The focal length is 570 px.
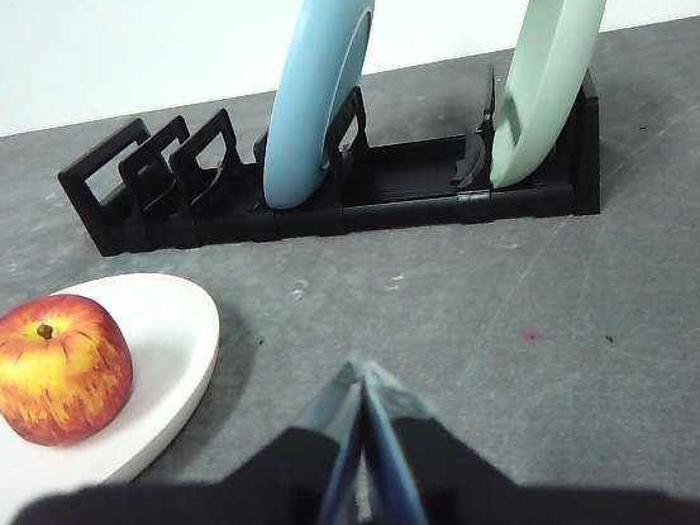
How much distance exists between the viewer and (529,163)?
36.2cm

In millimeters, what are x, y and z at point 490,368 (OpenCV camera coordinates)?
(72, 54, 289)

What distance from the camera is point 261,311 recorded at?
1.248ft

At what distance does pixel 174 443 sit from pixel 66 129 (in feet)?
2.474

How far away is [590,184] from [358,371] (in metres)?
0.302

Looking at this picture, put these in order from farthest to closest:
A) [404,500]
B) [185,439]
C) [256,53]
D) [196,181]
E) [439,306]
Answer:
[256,53], [196,181], [439,306], [185,439], [404,500]

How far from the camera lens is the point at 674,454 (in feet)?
0.747

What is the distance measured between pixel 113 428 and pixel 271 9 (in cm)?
59.6

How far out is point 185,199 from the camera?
0.461m

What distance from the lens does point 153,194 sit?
496 mm

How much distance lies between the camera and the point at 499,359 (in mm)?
293

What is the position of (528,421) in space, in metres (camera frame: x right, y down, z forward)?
(0.081, 0.073, 0.258)

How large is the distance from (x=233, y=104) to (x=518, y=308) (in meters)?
0.591

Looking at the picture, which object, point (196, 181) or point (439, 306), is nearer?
point (439, 306)

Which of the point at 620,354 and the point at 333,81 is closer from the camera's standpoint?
the point at 620,354

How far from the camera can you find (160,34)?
2.597 feet

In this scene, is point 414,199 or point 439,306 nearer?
point 439,306

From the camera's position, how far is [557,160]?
38.9cm

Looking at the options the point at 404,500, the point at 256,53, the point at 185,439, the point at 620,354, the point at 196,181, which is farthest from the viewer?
the point at 256,53

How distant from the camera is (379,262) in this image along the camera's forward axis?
0.394m

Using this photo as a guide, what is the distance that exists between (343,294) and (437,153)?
0.600ft

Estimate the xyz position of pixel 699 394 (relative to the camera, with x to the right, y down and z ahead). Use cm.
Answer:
(15.3, 5.8, 24.7)
